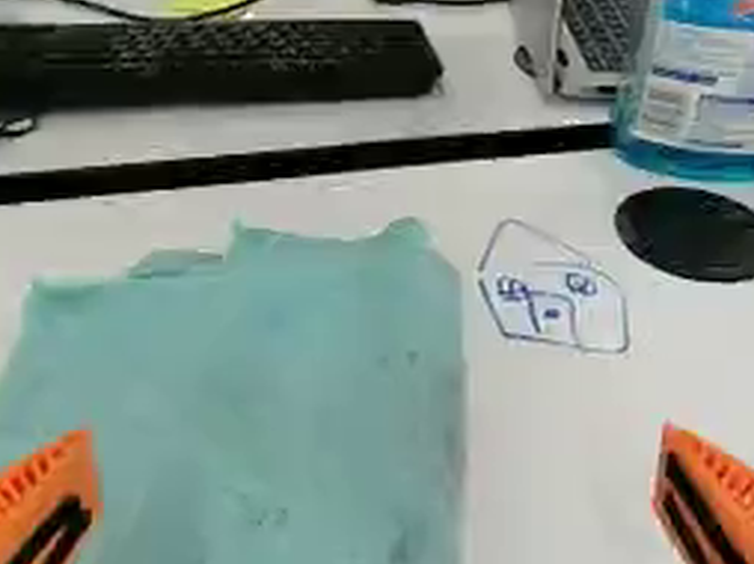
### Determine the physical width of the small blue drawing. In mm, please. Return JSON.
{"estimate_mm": 76}

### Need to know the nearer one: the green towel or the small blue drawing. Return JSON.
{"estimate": "green towel"}

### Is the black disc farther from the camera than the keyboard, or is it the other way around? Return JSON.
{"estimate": "keyboard"}

